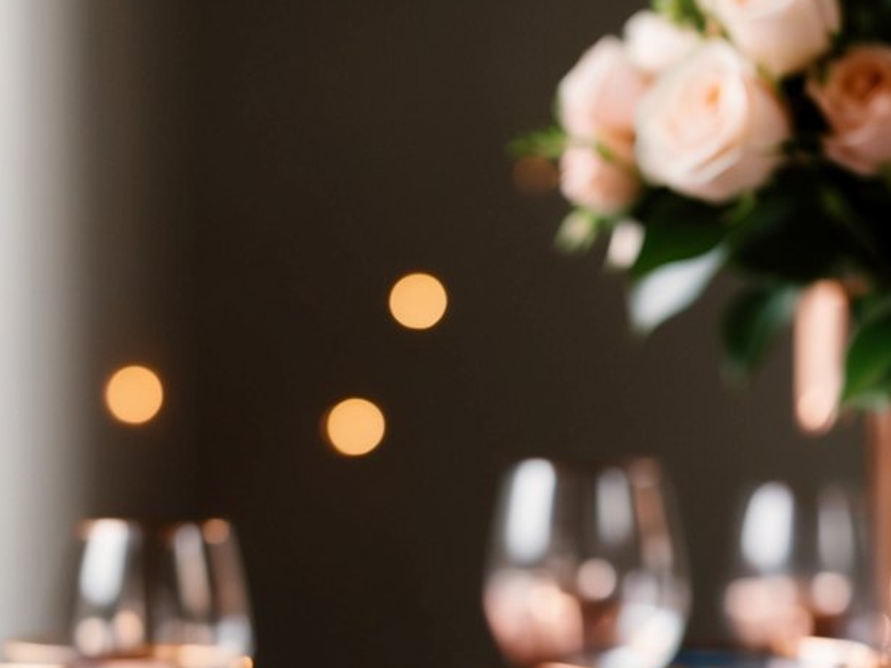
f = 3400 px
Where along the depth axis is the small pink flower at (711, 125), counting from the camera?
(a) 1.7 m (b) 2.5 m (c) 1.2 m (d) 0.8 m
c
